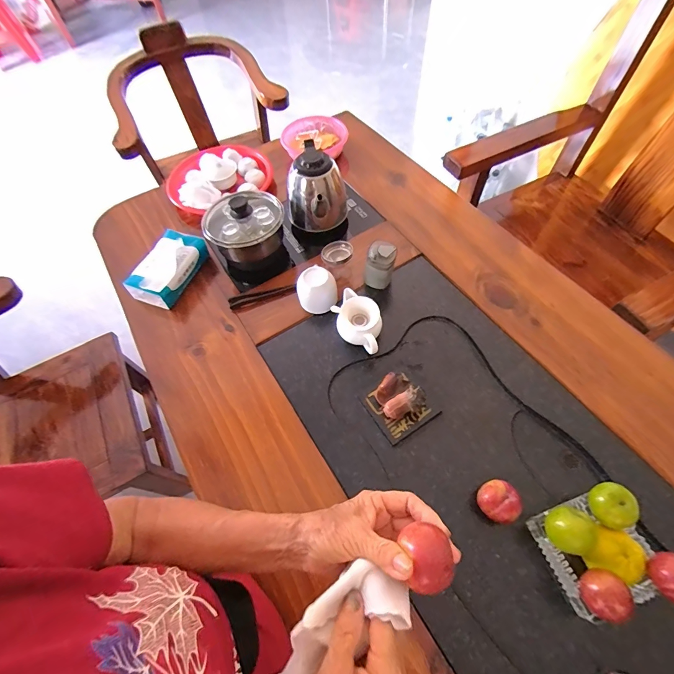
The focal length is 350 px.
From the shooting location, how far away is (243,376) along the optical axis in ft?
2.069

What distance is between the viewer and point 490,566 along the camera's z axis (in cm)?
47.7

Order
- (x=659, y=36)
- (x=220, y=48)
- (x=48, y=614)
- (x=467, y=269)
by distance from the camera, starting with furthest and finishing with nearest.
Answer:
(x=220, y=48) > (x=659, y=36) > (x=467, y=269) > (x=48, y=614)

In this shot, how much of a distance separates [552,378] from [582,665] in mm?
377

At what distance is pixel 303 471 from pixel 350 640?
11.73 inches

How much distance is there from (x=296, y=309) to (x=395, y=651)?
0.541m

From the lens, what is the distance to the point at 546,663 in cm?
42.2

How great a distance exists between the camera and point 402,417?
57.4cm

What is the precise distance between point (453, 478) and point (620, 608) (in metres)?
0.216

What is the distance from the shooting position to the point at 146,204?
0.886 meters

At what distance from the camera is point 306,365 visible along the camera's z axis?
2.090 ft

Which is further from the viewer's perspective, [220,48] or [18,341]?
[18,341]

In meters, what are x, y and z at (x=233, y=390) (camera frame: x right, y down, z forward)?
(-0.181, 0.094, 0.617)

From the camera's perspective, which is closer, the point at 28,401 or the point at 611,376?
the point at 611,376

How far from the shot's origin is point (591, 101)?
3.817 feet

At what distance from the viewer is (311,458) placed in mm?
556

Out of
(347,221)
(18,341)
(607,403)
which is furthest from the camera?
(18,341)

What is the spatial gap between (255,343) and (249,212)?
10.50 inches

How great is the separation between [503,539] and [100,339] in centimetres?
113.1

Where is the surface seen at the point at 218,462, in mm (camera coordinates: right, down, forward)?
(-189, 199, 562)

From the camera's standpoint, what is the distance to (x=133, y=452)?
0.915m

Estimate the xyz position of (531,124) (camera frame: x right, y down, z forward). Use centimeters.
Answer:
(60.6, -66.2, 109.8)
